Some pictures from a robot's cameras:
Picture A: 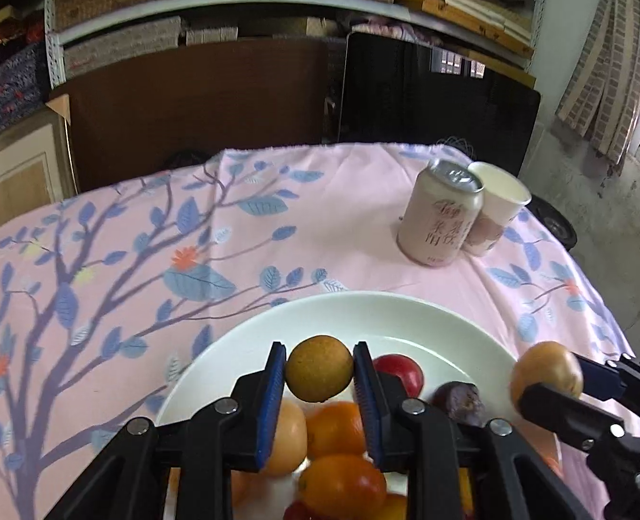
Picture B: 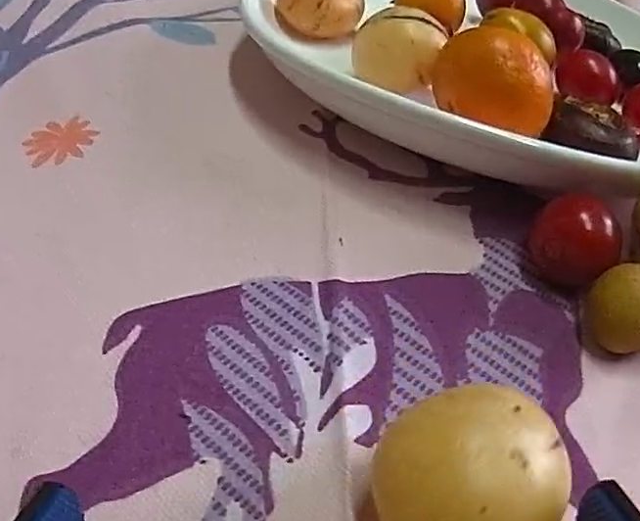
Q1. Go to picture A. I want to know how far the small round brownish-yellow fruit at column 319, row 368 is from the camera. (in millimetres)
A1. Depth: 107 mm.

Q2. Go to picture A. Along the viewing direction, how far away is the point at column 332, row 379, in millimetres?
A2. Close to 106 mm.

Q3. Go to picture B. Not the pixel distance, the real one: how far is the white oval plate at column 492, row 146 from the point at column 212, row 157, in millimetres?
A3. Approximately 103 mm.

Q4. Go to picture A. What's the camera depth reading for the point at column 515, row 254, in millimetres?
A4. Roughly 295 mm.

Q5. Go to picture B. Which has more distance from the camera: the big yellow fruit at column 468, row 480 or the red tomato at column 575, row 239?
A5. My answer is the red tomato.

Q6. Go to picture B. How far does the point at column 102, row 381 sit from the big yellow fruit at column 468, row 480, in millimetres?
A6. I get 98 mm.

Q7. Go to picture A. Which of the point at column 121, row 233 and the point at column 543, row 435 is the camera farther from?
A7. the point at column 121, row 233

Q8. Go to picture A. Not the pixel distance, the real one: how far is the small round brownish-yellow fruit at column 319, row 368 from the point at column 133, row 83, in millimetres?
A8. Around 938 mm.

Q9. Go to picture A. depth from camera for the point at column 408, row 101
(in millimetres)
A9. That's 840 mm.

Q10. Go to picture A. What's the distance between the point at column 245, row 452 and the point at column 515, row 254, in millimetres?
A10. Somewhere around 350 mm.

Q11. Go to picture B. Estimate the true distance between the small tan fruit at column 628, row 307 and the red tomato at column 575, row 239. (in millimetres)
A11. approx 27 mm

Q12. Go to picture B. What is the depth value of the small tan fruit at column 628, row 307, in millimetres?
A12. About 156 mm.

